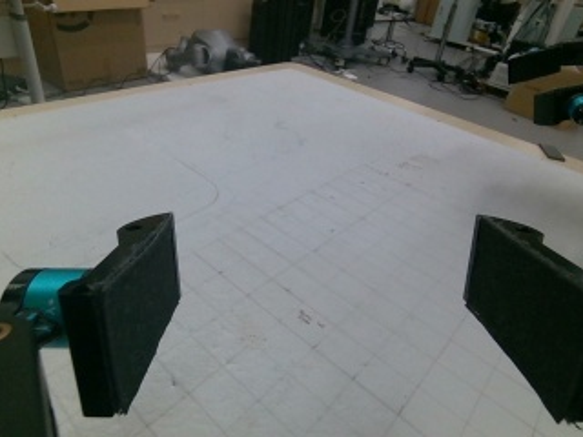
[request] Where along the depth axis is pixel [46, 82], counting from the camera?
[reply] 2.163 meters
[request] Which has the lower depth value, pixel [458, 77] or pixel [102, 326]?
[reply] pixel [102, 326]
[request] Find the real distance, not the image one, between pixel [458, 77] and pixel [376, 44].
[reply] 0.810 meters
[request] what is distance of pixel [465, 325] to the camera
[reply] 0.225 meters
[request] What distance is there between pixel [46, 82] and pixel [465, 325]?
[reply] 2.563 meters
[request] i need the depth for pixel [547, 396]
[reply] 0.074 meters
[request] Is pixel [376, 44] at a shallower depth than pixel [403, 193]?
[reply] no
[request] Roughly how far is pixel [403, 193] from pixel [102, 326] in the actual scene?
[reply] 0.304 meters
